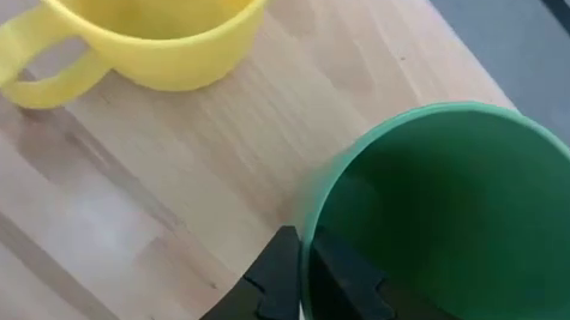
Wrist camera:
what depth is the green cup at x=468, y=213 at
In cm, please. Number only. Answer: 14.9
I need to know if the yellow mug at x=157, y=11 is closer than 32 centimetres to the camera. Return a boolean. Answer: true
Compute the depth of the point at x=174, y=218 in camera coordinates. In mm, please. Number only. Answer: 347
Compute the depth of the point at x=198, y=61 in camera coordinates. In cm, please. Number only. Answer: 14.6
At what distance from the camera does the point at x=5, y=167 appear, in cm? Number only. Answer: 32.1
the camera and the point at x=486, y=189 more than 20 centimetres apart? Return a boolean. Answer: false
